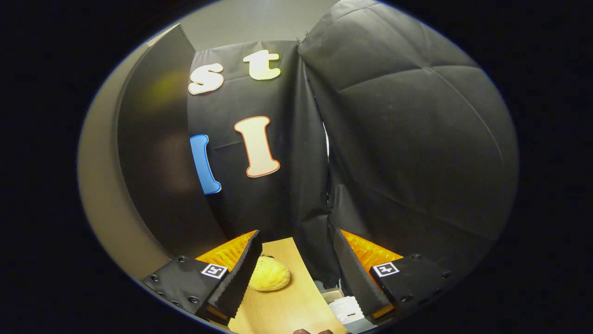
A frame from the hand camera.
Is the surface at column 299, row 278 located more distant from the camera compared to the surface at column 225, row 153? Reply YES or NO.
NO

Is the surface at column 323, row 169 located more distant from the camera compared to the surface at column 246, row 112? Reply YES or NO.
YES

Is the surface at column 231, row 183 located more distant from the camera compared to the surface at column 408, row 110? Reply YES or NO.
YES

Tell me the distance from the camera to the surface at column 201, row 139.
About 52.8 cm

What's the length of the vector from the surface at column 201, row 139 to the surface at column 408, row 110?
About 72.6 cm

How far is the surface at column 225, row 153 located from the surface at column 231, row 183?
About 16.0 cm

